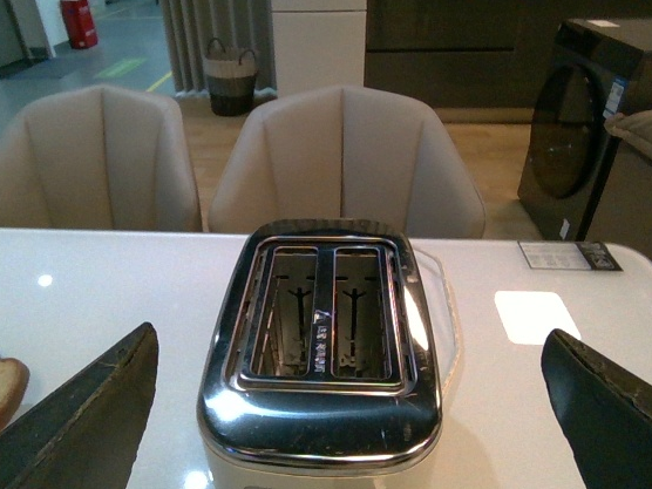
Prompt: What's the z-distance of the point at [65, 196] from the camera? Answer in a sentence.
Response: The point at [65, 196] lies at roughly 96.5 cm from the camera.

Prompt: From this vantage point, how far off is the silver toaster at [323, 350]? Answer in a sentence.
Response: The scene depth at the silver toaster at [323, 350] is 31.5 cm.

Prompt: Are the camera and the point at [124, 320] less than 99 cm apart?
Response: Yep.

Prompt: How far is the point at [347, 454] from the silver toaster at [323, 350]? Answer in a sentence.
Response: Measured point to point, the point at [347, 454] and the silver toaster at [323, 350] are 7.4 cm apart.

